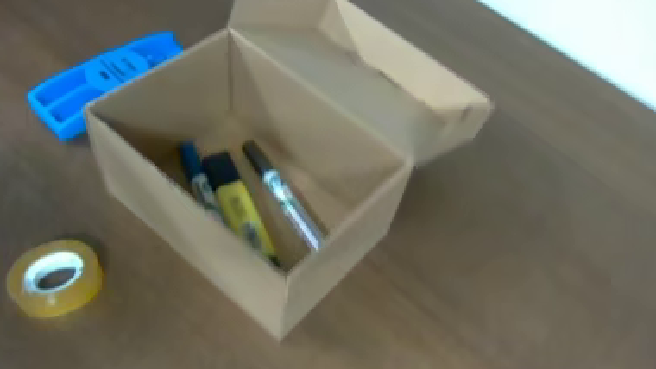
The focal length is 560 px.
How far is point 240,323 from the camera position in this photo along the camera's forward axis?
16.78 inches

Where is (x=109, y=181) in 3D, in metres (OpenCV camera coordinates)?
(-0.172, -0.002, 0.465)

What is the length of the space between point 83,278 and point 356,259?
200mm

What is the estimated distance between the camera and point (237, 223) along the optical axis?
0.46m

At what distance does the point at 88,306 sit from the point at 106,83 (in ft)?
0.66

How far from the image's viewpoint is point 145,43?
56.0 cm

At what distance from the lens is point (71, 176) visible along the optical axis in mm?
486

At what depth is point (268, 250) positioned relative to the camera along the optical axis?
0.45m

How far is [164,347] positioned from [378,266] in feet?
0.57

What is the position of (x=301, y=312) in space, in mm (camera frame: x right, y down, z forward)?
(-19, 96, 421)

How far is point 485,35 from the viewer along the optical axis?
2.204 feet

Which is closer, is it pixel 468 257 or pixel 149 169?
pixel 149 169

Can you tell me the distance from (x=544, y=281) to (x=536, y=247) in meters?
0.04

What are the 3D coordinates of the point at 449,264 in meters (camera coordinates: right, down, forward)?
(0.106, 0.070, 0.476)

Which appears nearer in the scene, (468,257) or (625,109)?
(468,257)

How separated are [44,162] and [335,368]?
29.6cm

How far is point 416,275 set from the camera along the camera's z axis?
1.529 ft

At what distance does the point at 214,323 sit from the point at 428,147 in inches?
8.12

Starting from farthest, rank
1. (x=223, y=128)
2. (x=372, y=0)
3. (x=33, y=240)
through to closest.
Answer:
(x=372, y=0), (x=223, y=128), (x=33, y=240)

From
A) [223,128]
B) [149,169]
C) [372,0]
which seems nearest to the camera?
[149,169]

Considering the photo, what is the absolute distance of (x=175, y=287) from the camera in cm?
43.8

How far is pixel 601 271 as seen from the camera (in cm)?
48.9

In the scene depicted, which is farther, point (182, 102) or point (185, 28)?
point (185, 28)
